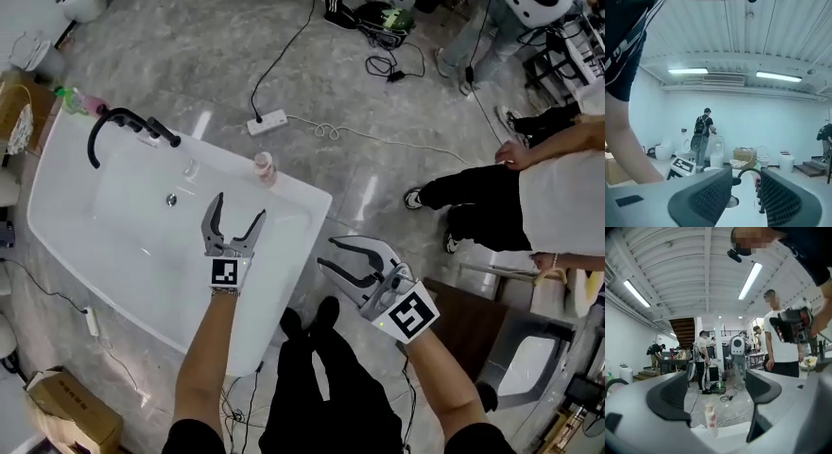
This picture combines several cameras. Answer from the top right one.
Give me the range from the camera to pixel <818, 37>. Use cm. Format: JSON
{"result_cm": 112.7}
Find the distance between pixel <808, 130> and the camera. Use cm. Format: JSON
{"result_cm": 271.0}
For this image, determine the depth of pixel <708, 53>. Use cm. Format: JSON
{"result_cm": 233.2}
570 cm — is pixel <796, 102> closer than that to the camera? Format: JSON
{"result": true}
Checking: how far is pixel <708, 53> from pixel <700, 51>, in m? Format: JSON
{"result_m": 0.213}
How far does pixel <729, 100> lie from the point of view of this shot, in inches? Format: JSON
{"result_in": 137.2}
